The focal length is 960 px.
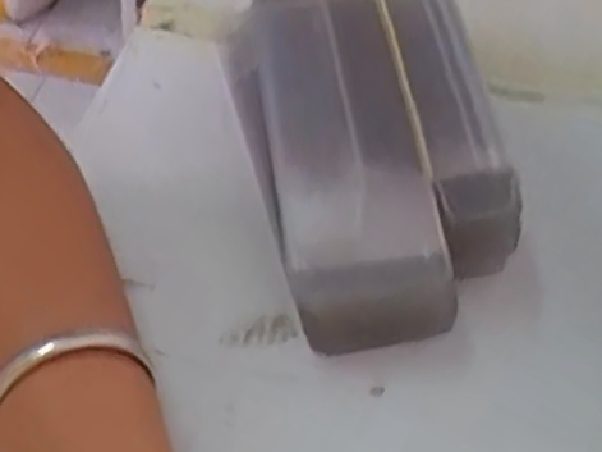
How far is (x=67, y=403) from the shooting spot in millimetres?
279

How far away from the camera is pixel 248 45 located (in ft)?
1.545

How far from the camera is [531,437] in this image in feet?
1.115

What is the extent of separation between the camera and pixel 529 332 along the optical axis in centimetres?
37.3

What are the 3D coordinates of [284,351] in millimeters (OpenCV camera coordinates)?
(-6, 47, 359)

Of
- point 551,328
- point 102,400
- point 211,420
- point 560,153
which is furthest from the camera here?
point 560,153

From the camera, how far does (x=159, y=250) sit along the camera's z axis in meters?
0.385

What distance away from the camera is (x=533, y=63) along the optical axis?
0.509 metres

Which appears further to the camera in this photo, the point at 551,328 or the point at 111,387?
the point at 551,328

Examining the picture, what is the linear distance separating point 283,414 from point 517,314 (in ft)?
0.342

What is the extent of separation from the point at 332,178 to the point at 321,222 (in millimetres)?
23

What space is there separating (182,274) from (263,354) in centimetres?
4.8

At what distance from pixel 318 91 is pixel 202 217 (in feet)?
0.233

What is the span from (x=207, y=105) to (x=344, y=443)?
0.612ft

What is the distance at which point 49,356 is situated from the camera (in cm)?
28.7

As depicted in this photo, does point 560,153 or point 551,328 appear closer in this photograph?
point 551,328

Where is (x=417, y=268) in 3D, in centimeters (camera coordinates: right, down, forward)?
(4.1, 1.5, 33.9)

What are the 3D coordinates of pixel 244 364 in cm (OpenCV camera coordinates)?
(-2.1, 5.1, 35.3)

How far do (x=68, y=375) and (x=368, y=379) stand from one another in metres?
0.118

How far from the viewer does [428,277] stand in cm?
33.7

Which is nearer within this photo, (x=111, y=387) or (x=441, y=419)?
(x=111, y=387)

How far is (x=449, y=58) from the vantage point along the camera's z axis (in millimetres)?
401

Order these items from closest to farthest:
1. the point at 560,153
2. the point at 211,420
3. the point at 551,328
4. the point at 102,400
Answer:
the point at 102,400, the point at 211,420, the point at 551,328, the point at 560,153
